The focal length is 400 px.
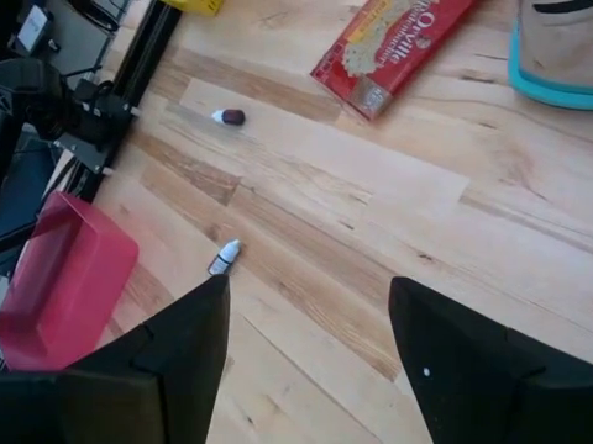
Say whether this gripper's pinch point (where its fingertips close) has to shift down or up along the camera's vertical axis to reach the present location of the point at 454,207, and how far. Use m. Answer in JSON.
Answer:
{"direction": "up", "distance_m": 0.031}

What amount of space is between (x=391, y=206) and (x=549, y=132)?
130 mm

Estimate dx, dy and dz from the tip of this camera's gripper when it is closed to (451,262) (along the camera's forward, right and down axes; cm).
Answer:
(21.8, 11.9, 1.3)

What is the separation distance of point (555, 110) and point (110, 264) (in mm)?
512

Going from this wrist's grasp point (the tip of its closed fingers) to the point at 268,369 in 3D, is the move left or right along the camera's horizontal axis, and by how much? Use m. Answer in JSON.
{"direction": "left", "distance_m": 0.032}

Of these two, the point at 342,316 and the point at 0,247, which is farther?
the point at 0,247

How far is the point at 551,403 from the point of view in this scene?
5.5cm

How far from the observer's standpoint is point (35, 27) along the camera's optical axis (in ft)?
9.38

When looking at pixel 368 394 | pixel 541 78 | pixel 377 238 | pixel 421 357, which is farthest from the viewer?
pixel 377 238

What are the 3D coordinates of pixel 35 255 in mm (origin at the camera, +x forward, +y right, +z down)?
(622, -420, 55)

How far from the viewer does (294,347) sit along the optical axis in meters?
0.39

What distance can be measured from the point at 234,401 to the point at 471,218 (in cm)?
28.8

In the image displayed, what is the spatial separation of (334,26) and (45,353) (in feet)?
2.07

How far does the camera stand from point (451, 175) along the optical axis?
0.34 m

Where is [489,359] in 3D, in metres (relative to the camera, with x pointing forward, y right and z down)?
(0.067, 0.031, 0.022)

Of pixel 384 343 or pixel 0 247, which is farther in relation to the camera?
pixel 0 247

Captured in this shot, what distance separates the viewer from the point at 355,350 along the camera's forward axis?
0.35m

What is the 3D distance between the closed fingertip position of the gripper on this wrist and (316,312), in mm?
281

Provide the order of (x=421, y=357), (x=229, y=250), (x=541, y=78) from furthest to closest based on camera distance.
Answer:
(x=229, y=250) → (x=541, y=78) → (x=421, y=357)

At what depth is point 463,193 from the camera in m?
0.34

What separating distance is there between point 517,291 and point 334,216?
0.17m

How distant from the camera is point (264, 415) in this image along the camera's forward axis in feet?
1.27

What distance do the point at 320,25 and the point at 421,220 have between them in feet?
0.87

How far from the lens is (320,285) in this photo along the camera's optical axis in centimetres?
38.6

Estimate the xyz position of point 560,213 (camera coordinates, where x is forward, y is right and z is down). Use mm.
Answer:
(295, 187, -6)

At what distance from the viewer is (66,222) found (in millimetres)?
625

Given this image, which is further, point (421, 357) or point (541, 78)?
point (541, 78)
